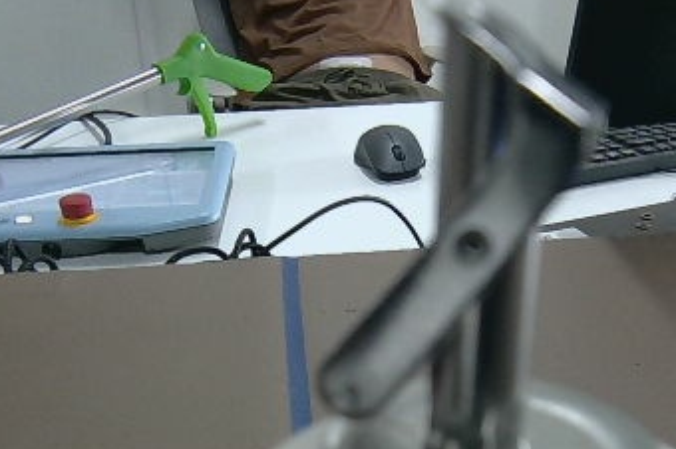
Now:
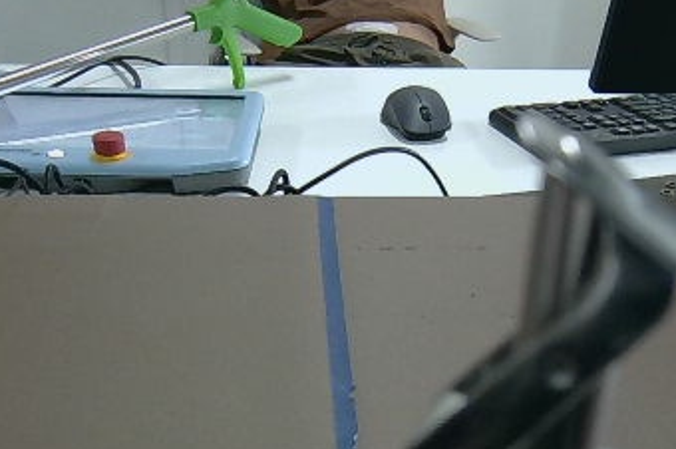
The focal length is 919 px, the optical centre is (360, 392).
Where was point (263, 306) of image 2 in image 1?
[223, 383]
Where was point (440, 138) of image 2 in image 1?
[414, 176]
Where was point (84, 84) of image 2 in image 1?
[53, 143]
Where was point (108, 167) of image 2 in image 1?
[76, 231]
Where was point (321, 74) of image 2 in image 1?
[292, 117]
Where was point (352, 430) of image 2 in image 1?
out of view
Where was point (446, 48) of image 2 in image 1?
[422, 77]
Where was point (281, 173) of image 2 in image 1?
[247, 232]
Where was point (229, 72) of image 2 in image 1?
[200, 121]
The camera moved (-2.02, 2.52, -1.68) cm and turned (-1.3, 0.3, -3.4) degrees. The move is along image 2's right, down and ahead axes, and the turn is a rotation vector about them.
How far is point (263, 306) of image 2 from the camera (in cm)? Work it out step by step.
Match in image 1: (223, 383)
Lens distortion: small
Without the rotation = (223, 383) rotated by (1.3, -0.3, 3.4) degrees = (219, 354)
Parallax in y = 354 − 306 = 48 px
Pixels from centre = 354 − 392 = -38 px
Depth = (focal length × move down − pixels from centre × move ahead) ÷ parallax = (919 × 2.52 − (-38) × (-1.68)) ÷ 48 = (2315.88 − 63.84) ÷ 48 = 2252.04 ÷ 48 = 46.9 cm
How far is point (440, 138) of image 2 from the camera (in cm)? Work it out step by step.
Match in image 1: (414, 176)
Lens distortion: small
Without the rotation = (414, 176) rotated by (1.3, -0.3, 3.4) degrees = (423, 157)
Parallax in y = 157 − 138 = 19 px
Pixels from centre = 157 − 392 = -235 px
Depth = (focal length × move down − pixels from centre × move ahead) ÷ parallax = (919 × 2.52 − (-235) × (-1.68)) ÷ 19 = (2315.88 − 394.8) ÷ 19 = 1921.08 ÷ 19 = 101.1 cm
